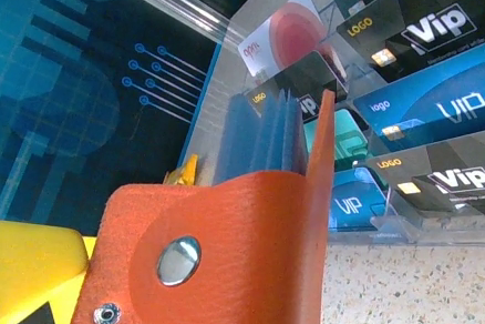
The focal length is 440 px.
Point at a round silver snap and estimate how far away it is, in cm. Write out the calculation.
Pixel: (178, 260)
Opposite edges: (159, 280), (197, 242)
Apparent size = √((197 − 159)² + (280 − 242)²) = 54 px
Actual size ≈ 1.0 cm
Distance from the camera = focal length × actual size / apparent size = 440 × 1.0 / 54 = 8.1 cm
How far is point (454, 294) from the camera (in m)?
0.22
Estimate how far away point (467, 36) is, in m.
0.18
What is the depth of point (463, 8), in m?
0.17
